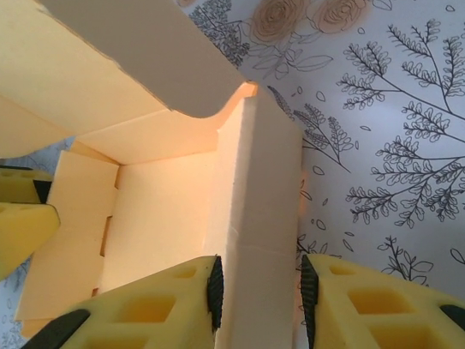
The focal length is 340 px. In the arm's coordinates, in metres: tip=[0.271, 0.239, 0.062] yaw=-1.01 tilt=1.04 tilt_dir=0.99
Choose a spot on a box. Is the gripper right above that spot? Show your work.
Box: at (179, 171)
Where the gripper would land: (333, 280)
Gap right in the picture ≈ -0.086 m
Gap up in the picture ≈ 0.064 m
Picture right, in the arm's axes = (cos(yaw), sin(yaw)) = (cos(-1.01), sin(-1.01)) = (0.532, -0.847)
Picture up, in the arm's axes = (-sin(yaw), cos(yaw)) = (0.847, 0.532)
Move = gap right × picture right + gap up × picture up = -0.086 × (0.532, -0.847) + 0.064 × (0.847, 0.532) = (0.008, 0.107) m
Goal = tip + move = (0.271, 0.239) + (0.008, 0.107) = (0.279, 0.346) m
Distance to move = √(0.008² + 0.107²) = 0.107 m
Lined up (within 0.02 m)? 0.107 ≥ 0.02, so no
